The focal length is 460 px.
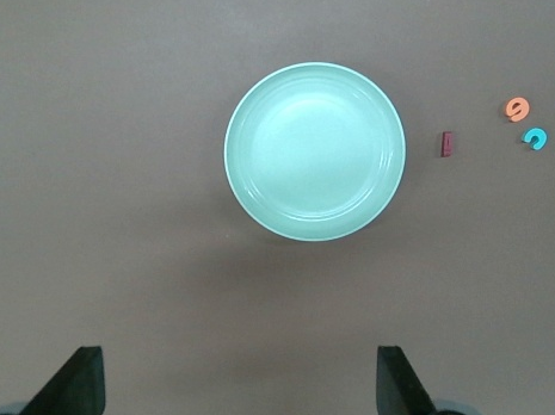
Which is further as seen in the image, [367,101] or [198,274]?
[198,274]

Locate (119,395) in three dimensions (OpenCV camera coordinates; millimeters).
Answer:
(-202, 240, 601)

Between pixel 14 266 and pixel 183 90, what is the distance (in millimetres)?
299

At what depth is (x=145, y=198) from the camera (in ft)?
1.771

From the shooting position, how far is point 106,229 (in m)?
0.548

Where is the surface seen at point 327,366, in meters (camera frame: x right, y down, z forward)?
(0.063, 0.200, 0.593)

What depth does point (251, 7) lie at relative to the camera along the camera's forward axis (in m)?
0.490

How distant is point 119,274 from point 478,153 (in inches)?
17.58

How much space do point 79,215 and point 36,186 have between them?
5.9 cm

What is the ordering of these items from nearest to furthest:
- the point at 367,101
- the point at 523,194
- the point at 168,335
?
the point at 367,101, the point at 523,194, the point at 168,335

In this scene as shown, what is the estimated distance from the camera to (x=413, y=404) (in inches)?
4.66

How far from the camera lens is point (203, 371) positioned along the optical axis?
59.4 cm

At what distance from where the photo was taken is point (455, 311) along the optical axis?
578 millimetres

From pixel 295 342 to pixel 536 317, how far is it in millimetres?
300

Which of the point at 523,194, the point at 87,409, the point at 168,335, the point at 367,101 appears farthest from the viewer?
the point at 168,335

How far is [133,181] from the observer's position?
535 millimetres

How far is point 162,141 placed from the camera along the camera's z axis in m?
0.524

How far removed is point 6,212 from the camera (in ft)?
1.779

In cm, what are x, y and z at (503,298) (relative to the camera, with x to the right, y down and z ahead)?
(27.6, 11.1, 57.4)

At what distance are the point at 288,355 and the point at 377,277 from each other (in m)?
0.150

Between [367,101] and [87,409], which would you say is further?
[367,101]

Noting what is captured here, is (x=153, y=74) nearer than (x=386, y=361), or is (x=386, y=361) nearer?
(x=386, y=361)

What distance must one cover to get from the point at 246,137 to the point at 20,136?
0.855 feet
